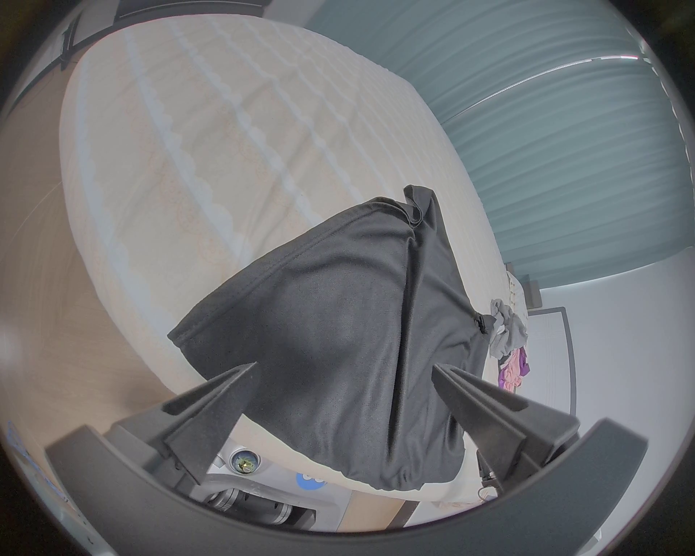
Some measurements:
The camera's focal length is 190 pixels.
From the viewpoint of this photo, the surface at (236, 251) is 5.0 inches away.
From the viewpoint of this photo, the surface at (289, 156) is 6.6 inches away.
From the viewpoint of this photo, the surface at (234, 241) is 5.0 inches away.
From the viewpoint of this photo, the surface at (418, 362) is 9.0 inches away.
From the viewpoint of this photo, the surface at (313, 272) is 6.2 inches away.
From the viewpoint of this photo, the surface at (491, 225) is 51.6 inches away.
